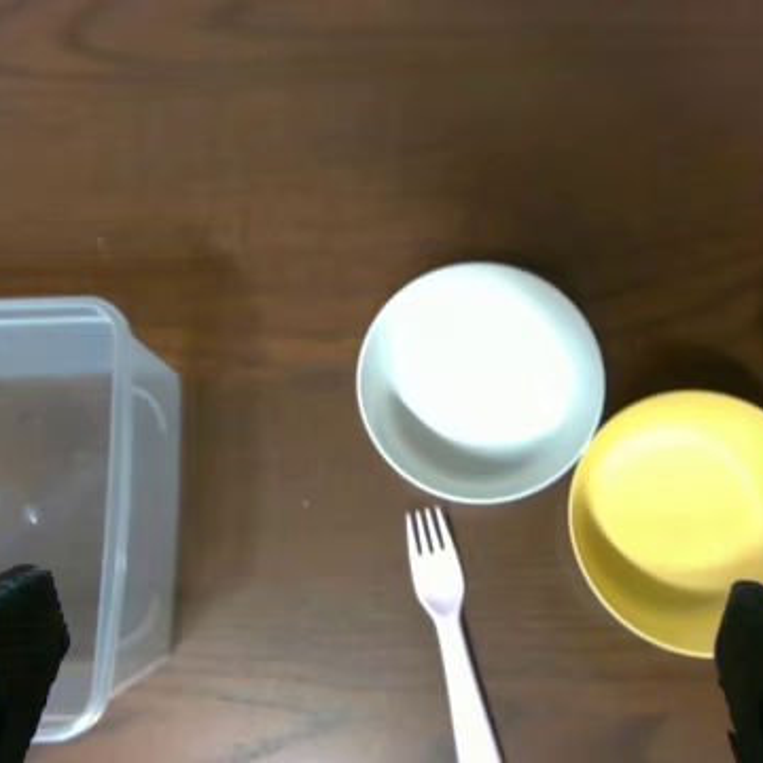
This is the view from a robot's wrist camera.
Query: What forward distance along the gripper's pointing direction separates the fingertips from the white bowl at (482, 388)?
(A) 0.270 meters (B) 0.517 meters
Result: (A) 0.270 meters
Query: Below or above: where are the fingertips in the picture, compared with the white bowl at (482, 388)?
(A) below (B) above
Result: (A) below
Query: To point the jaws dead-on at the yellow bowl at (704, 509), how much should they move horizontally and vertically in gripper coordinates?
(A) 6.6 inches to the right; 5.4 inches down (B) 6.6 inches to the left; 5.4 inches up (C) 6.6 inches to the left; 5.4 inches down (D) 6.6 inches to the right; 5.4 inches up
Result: (A) 6.6 inches to the right; 5.4 inches down
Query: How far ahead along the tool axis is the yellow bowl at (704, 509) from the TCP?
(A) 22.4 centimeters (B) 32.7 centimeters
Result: (A) 22.4 centimeters
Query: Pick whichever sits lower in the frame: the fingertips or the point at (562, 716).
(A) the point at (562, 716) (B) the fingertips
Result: (A) the point at (562, 716)
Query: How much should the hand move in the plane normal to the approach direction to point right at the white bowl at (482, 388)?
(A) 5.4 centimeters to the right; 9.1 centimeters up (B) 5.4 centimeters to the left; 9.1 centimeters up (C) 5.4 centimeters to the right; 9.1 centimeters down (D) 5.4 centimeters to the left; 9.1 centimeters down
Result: (C) 5.4 centimeters to the right; 9.1 centimeters down
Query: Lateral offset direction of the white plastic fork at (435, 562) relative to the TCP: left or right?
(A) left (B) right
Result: (B) right
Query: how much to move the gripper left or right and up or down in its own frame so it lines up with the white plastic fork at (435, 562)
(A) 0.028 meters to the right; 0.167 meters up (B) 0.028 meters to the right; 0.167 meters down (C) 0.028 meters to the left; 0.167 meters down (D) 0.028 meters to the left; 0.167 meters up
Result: (B) 0.028 meters to the right; 0.167 meters down
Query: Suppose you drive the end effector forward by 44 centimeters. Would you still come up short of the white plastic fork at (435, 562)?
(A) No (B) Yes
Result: (A) No
